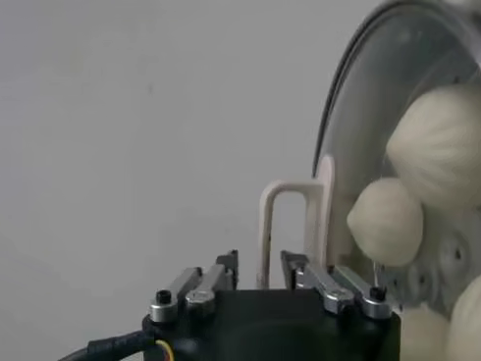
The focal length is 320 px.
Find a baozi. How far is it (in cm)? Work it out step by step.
Pixel: (385, 217)
Opposite edges: (361, 194), (416, 254)
Size in pixels = sqrt((416 - 361)**2 + (254 - 194)**2) = 81 px
True size ~ 6.4 cm
Depth = focal length * true size / size in pixels = 320 * 6.4 / 81 = 25.3 cm
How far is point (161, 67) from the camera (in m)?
0.494
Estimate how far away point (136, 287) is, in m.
0.547
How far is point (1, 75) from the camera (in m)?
0.484
